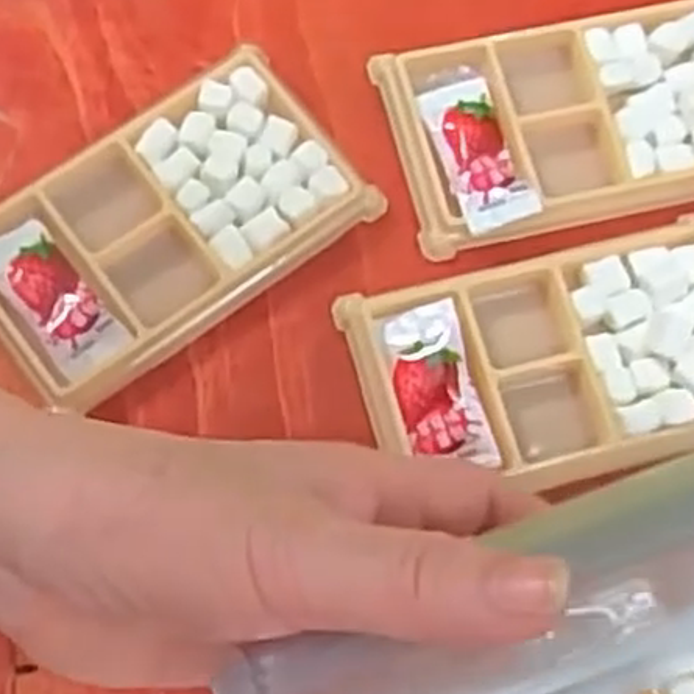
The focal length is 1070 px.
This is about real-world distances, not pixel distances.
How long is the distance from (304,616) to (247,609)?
0.041ft

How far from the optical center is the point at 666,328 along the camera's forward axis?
36.3 cm

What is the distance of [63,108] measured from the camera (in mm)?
383

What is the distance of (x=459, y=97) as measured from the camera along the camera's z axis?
389mm

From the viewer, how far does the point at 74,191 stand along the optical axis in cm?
36.4

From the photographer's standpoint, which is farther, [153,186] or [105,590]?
[153,186]

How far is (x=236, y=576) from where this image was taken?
22.6 cm

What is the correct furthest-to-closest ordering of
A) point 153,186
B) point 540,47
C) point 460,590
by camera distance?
1. point 540,47
2. point 153,186
3. point 460,590

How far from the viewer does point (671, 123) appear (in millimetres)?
395

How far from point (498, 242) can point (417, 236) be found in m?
0.028

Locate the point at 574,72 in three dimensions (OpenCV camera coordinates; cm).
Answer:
(8.3, -10.0, 40.0)

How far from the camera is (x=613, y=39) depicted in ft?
1.327

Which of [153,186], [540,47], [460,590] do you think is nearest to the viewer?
[460,590]

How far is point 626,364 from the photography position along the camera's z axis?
1.198 ft

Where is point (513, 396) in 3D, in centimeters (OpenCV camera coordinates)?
(5.7, 1.7, 37.6)

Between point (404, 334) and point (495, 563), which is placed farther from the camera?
point (404, 334)

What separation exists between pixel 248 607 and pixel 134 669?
5.3 cm

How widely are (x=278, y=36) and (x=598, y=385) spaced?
6.82 inches

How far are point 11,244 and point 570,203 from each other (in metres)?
0.193

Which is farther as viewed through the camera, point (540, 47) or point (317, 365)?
point (540, 47)

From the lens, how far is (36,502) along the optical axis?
23.5cm

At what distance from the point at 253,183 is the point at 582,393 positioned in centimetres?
13.3

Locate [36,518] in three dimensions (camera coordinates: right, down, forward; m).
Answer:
(-0.070, 0.038, 0.235)
